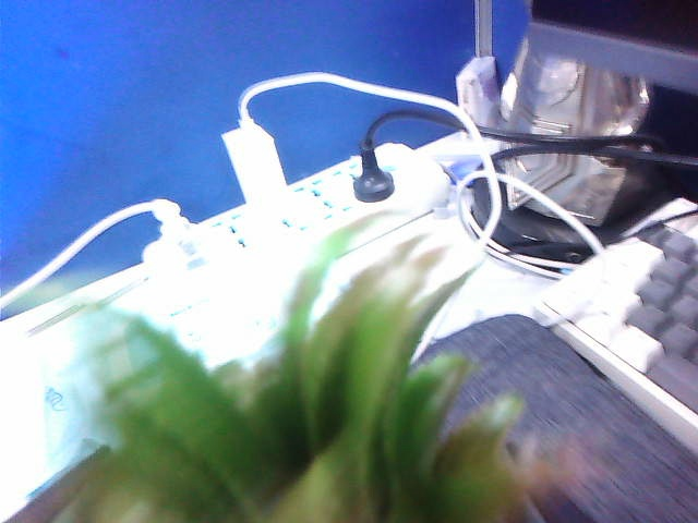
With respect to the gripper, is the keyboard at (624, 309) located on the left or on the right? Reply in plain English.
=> The keyboard at (624, 309) is positioned to the gripper's right.
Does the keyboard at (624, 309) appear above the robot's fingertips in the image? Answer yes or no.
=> Yes.
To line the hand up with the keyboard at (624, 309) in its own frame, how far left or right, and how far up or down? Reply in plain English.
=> To line the gripper up with the keyboard at (624, 309) in its own frame, it should move 16.7cm right and 10.1cm down.
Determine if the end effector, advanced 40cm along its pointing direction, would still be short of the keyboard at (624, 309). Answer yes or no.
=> no
